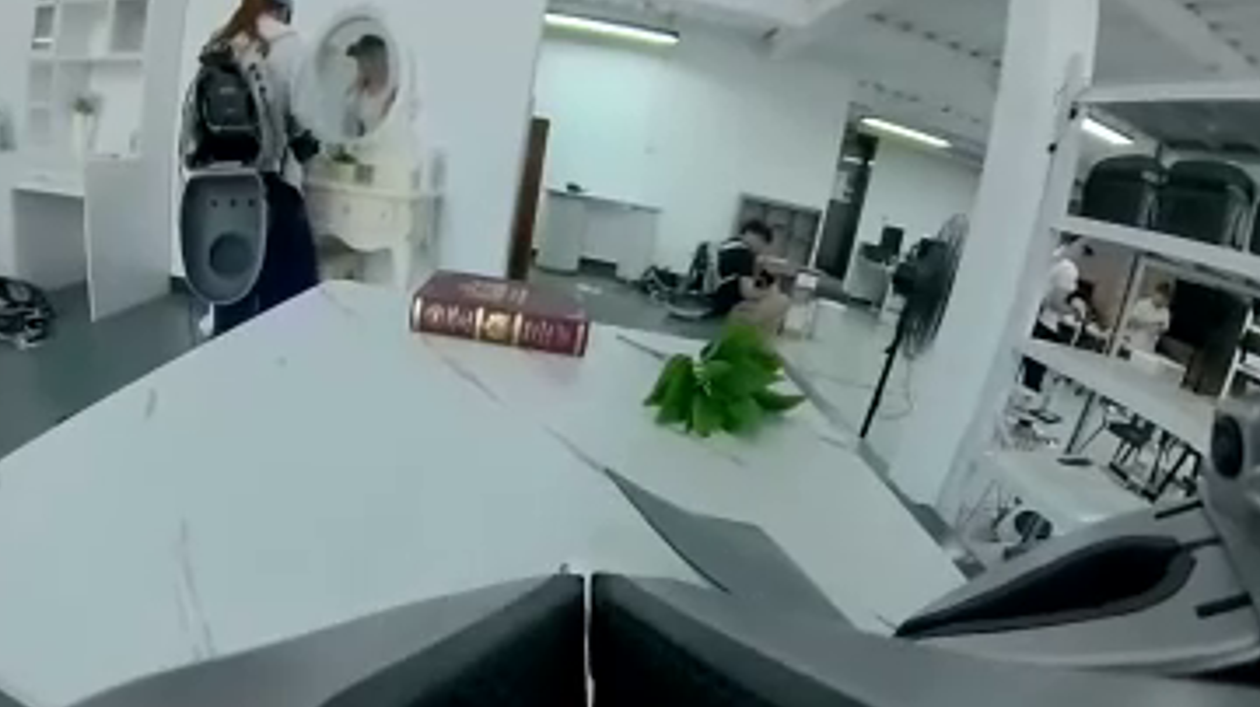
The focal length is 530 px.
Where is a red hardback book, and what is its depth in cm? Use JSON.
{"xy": [491, 309], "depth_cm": 65.9}
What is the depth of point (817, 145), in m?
4.938
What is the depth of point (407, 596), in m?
0.266
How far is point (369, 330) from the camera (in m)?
0.632
